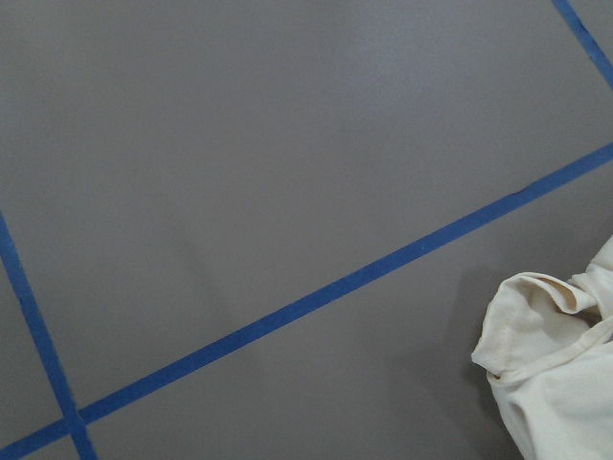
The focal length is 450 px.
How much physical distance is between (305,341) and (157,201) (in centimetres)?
12.7

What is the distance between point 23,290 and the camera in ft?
0.900

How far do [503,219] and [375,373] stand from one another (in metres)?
0.123

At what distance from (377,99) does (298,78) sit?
0.177 ft

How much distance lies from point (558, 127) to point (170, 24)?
265 millimetres

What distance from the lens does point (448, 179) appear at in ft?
0.922

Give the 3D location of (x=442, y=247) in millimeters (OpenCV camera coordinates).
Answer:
(83, 9, 275)

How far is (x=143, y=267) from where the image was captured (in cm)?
27.5

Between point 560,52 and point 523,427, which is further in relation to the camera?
point 560,52

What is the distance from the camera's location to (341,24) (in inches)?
11.76

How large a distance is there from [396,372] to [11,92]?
30.7 cm

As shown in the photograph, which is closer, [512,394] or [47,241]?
[512,394]

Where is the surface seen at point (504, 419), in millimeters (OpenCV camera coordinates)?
(113, 107, 255)

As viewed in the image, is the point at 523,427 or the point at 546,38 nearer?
the point at 523,427

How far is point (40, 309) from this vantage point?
0.272m

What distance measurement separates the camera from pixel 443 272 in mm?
272

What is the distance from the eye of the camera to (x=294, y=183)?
28.2 centimetres

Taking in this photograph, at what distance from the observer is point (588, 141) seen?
28.4 cm

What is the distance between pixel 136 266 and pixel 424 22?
24.6cm

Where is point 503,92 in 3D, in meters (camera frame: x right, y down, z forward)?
(0.128, -0.091, 0.290)

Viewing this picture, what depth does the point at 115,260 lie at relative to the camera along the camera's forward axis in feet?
0.907
